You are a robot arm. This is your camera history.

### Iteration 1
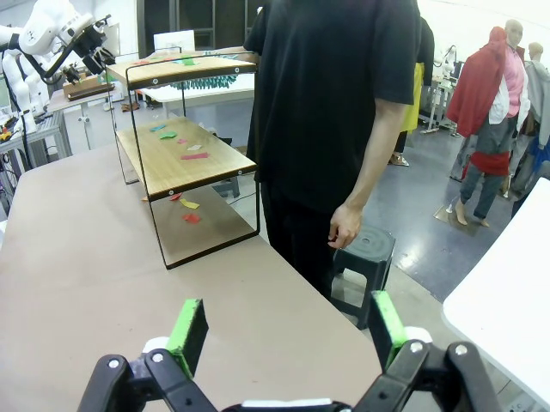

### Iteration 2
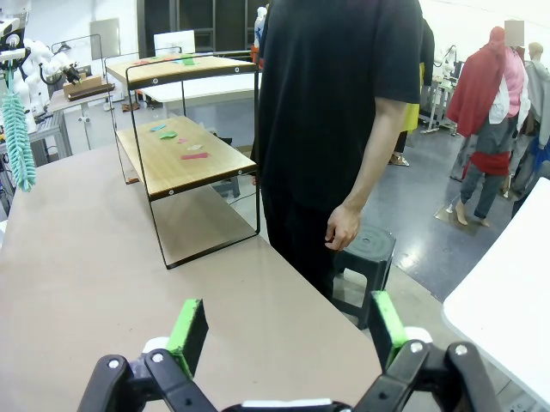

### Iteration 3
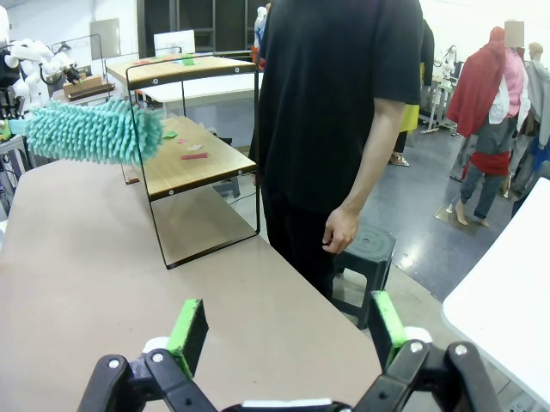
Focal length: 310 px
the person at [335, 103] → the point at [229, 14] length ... 751 cm.
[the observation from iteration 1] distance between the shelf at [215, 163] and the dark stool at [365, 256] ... 89 cm.
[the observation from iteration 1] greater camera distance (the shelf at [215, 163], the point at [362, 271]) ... The point at [362, 271].
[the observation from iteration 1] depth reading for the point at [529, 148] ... 231 cm.
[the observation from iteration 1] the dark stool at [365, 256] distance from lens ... 126 cm.
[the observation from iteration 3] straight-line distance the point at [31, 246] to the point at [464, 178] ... 254 cm.
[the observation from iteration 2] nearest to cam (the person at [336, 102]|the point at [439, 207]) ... The person at [336, 102].
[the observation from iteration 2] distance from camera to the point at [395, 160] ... 309 cm.
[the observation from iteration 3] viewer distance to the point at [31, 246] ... 58 cm.
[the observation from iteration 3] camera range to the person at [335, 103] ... 60 cm.
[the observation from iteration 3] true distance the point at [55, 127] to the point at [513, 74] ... 238 cm.
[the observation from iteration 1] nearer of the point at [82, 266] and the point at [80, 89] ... The point at [82, 266].
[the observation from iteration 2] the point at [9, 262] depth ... 52 cm.
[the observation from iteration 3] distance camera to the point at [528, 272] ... 54 cm.
